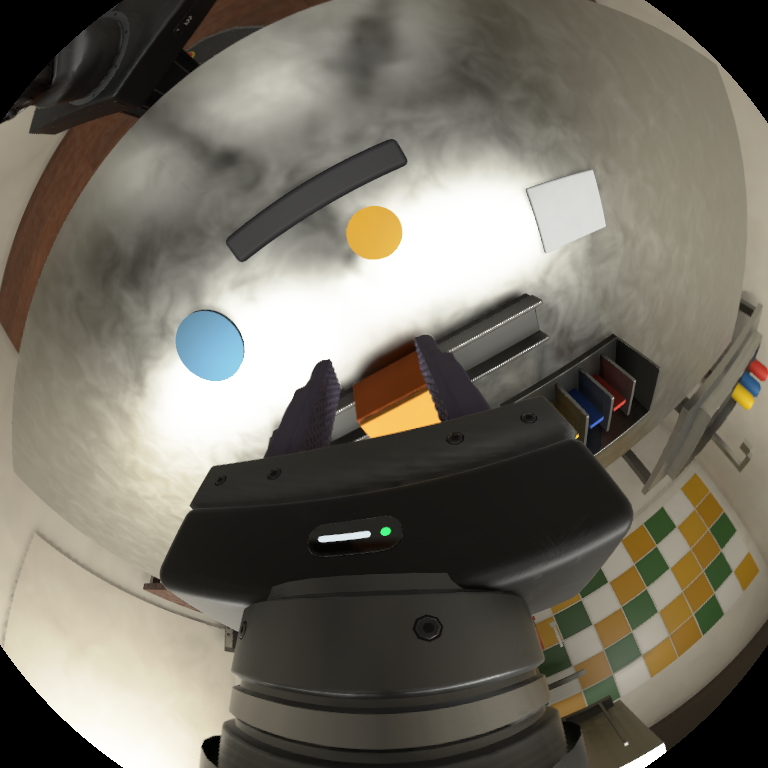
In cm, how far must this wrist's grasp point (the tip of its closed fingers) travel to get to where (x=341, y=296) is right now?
11.3

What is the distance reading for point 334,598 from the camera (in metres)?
0.031

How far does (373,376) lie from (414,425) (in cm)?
7.1

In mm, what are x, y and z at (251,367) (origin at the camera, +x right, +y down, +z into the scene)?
(-148, -18, 289)

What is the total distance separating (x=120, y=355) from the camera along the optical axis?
0.242 m

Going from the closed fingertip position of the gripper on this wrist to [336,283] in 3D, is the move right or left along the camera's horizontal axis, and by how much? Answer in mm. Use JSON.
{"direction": "left", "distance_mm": 41}

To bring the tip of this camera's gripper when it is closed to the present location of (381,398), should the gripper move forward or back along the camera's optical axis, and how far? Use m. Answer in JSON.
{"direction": "forward", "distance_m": 0.077}

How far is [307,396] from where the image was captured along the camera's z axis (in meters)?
0.136

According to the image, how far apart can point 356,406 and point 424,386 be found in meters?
0.071

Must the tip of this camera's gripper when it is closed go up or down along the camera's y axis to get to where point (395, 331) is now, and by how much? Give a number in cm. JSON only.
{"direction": "up", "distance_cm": 4.3}

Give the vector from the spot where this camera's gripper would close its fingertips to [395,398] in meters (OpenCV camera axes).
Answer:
(0.015, 0.026, 0.067)

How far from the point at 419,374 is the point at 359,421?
0.071 meters

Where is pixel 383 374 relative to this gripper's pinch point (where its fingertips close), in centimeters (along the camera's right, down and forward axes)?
(0.5, 0.4, 10.5)

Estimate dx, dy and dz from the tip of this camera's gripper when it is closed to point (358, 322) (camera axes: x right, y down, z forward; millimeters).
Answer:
(-21, -50, 97)

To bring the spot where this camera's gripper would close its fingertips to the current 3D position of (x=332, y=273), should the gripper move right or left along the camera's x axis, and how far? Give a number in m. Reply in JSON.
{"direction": "left", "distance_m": 0.044}

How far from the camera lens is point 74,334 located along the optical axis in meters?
0.205

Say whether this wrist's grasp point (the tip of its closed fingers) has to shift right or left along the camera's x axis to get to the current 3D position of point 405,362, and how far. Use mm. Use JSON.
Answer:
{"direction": "right", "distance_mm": 27}

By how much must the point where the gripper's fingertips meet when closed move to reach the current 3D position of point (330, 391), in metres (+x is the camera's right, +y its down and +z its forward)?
(-0.026, 0.018, -0.024)

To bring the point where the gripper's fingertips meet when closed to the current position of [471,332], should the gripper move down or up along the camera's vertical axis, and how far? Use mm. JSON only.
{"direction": "up", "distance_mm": 40}

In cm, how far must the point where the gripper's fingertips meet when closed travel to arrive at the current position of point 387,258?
12.5
